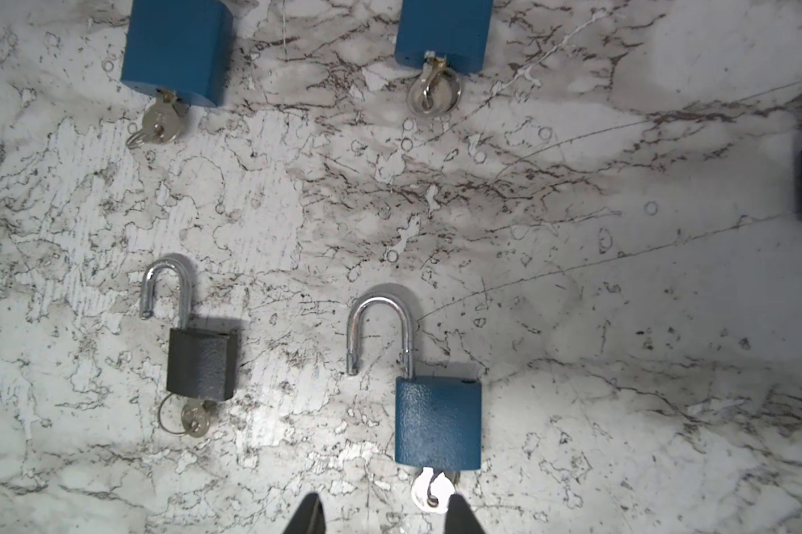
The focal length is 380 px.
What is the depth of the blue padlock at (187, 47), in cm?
16.8
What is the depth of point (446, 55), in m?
0.16
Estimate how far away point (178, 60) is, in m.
0.17
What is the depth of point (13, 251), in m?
0.20
